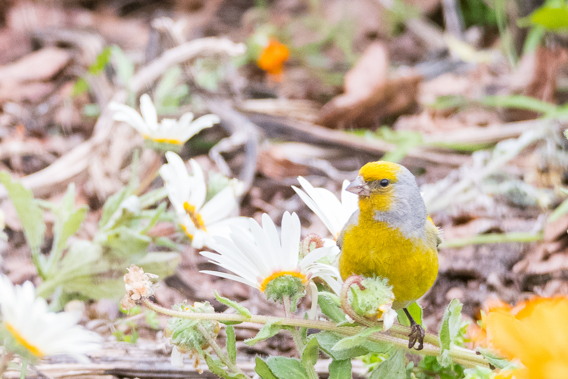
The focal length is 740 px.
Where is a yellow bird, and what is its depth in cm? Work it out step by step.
Location: (390, 235)
Edges: (373, 162), (417, 348)
Size in the image = sqrt((417 - 373)^2 + (348 - 162)^2) = 191 px
Physical size ≈ 9.1 cm
Distance = focal length * physical size / size in the image = 740 * 9.1 / 191 = 35.3 cm
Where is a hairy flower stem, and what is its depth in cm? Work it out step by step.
Location: (329, 326)
Edges: (142, 300), (488, 363)
Size in the image = sqrt((488 - 142)^2 + (363 - 300)^2) = 352 px
Physical size ≈ 16.2 cm
Distance = focal length * physical size / size in the image = 740 * 16.2 / 352 = 34.1 cm
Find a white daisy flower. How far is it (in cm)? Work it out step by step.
Location: (269, 255)
Edges: (201, 251), (336, 268)
Size in the image = sqrt((336 - 201)^2 + (268 - 251)^2) = 136 px
Physical size ≈ 6.3 cm
Distance = focal length * physical size / size in the image = 740 * 6.3 / 136 = 34.3 cm
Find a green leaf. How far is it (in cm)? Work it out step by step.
Location: (350, 352)
Edges: (310, 338), (388, 350)
Size in the image = sqrt((388 - 310)^2 + (350 - 338)^2) = 79 px
Physical size ≈ 3.6 cm
Distance = focal length * physical size / size in the image = 740 * 3.6 / 79 = 33.7 cm
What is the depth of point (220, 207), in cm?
43.1
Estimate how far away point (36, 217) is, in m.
0.43
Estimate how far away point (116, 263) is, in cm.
45.6
